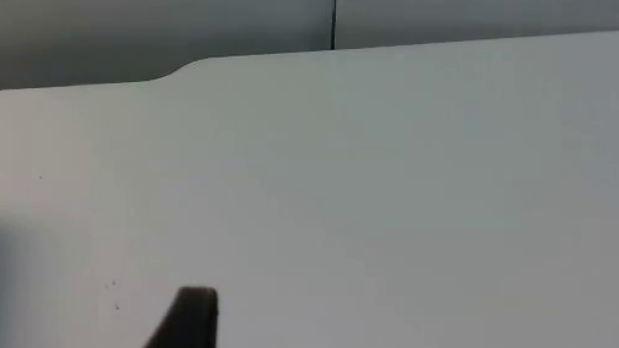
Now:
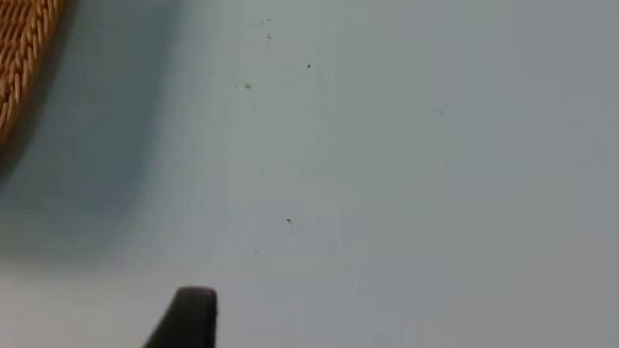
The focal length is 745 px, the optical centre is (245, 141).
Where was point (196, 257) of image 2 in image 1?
out of view
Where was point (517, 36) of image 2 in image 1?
[390, 242]
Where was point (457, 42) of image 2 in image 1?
[329, 264]
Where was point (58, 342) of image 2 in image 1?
out of view
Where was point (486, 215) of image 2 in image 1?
out of view
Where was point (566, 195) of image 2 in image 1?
out of view
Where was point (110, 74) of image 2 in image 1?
out of view
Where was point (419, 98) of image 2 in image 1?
out of view
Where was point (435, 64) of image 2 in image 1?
[311, 300]
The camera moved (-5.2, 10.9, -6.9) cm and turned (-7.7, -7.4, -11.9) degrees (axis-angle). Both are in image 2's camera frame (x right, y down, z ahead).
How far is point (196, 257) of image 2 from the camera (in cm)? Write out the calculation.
Match in image 1: out of view, so can't triangulate
Estimated depth ≈ 44.1 cm
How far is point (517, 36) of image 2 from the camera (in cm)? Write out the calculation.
Match in image 1: (390, 242)
Lens distortion: small
Without the rotation = (390, 242) rotated by (7.7, 7.4, 11.9) degrees = (476, 182)
Disparity in y = 182 - 36 = 146 px
Pixels from centre = 182 - 141 = 41 px
Depth = (focal length * move down - pixels from centre * move ahead) / disparity = (745 * 10.9 - 41 * (-6.9)) / 146 = (8120.5 - (-282.9)) / 146 = 8403.4 / 146 = 57.6 cm
